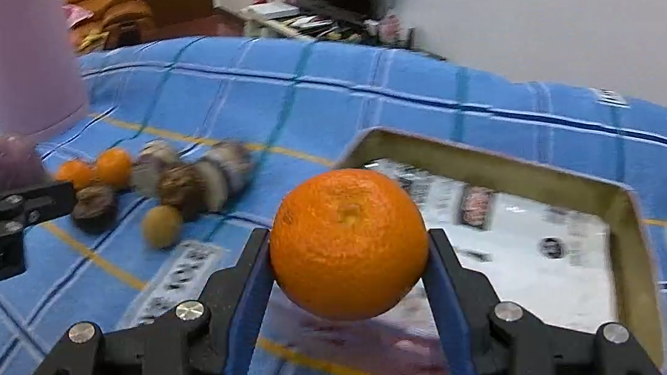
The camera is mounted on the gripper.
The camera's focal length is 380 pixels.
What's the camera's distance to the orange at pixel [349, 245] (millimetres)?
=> 95 mm, roughly.
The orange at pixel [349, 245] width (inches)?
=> 1.8 in wide.
